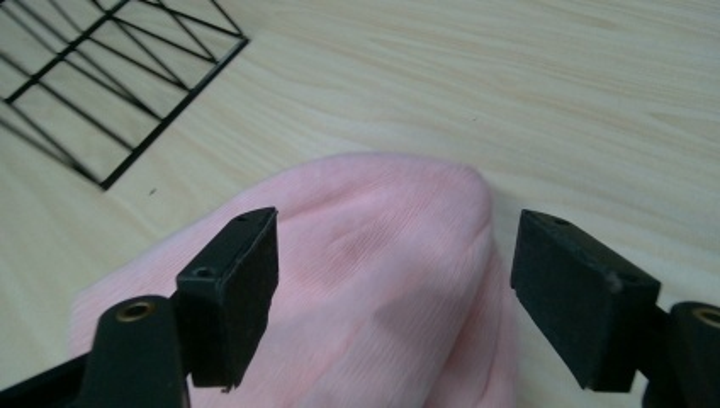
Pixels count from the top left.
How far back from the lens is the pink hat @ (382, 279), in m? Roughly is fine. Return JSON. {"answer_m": 0.17}
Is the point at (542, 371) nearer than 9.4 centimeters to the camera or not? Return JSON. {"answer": false}
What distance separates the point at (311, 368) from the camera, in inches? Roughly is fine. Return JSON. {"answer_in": 6}
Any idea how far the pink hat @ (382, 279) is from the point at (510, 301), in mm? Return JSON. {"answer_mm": 58}
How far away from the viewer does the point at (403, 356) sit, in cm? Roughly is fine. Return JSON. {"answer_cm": 15}
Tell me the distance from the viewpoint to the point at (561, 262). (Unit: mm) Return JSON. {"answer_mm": 81}
